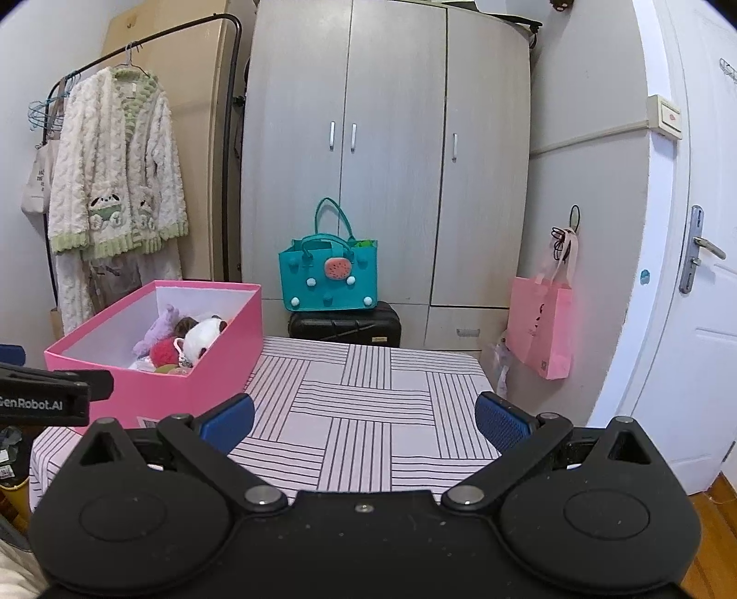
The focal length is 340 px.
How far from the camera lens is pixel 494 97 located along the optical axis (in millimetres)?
1007

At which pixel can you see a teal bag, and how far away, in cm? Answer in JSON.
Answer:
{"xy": [330, 277], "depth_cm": 102.0}

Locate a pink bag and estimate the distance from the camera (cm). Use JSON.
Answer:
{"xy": [541, 323], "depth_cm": 92.9}

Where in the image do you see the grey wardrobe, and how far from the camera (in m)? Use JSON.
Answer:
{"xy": [392, 161], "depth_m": 1.095}

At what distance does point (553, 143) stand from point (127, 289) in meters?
1.838

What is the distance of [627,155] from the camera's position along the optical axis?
57.1 cm

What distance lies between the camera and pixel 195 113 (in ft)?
3.471

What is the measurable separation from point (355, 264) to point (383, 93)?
24.59 inches

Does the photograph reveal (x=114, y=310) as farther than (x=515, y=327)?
No

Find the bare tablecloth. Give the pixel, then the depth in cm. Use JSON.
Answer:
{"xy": [369, 406], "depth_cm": 43.6}

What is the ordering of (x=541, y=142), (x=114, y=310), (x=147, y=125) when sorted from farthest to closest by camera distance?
(x=541, y=142), (x=147, y=125), (x=114, y=310)

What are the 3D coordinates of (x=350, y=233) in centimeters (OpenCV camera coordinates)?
(-4.5, -30.0, 117.2)

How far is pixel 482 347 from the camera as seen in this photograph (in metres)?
1.366

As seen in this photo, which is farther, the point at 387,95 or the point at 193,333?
the point at 387,95

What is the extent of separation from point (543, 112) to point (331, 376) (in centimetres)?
123.4

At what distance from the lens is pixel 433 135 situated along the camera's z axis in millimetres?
1063

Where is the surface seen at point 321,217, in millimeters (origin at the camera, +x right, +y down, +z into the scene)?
(-144, -356, 1150)

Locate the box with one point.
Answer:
(184, 369)

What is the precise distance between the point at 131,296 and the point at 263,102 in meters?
0.906

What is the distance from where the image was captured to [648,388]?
666 mm

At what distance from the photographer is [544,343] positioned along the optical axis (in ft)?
2.906

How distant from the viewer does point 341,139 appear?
105.8 cm

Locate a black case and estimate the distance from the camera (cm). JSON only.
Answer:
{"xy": [346, 325], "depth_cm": 105.6}
